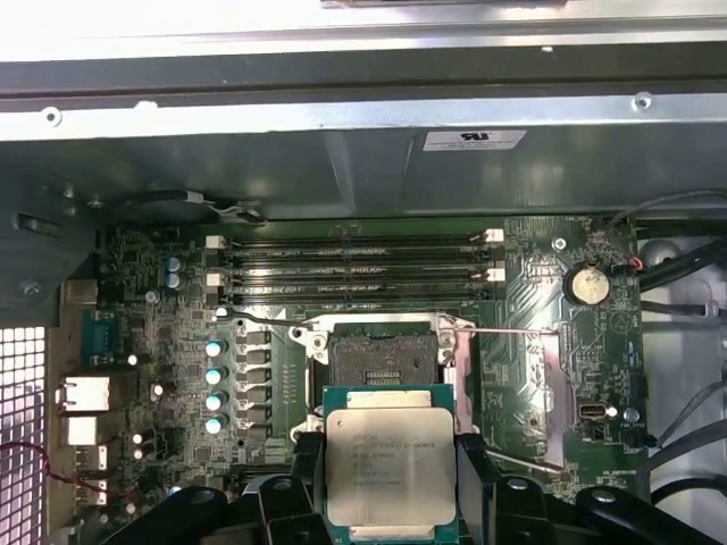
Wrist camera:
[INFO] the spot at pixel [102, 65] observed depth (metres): 0.105
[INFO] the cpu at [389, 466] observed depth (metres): 0.150
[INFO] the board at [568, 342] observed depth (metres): 0.246
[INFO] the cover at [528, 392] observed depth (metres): 0.245
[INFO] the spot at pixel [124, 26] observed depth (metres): 0.108
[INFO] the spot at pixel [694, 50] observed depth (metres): 0.102
